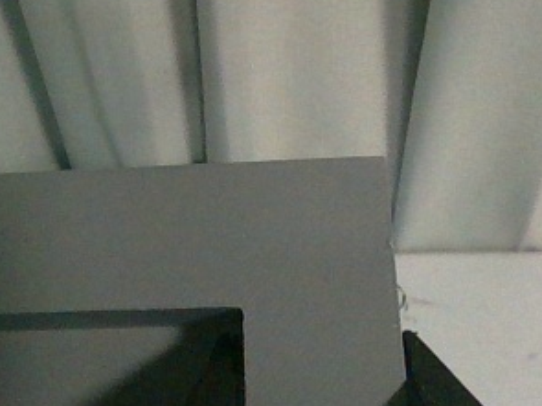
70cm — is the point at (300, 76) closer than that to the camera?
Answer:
Yep
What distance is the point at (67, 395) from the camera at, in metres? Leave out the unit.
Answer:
0.100
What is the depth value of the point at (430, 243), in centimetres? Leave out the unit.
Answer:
48.7
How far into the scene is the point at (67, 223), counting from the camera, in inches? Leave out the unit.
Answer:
3.8
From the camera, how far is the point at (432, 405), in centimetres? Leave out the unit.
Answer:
8.4
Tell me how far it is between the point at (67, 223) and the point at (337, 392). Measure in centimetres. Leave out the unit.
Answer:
4.2
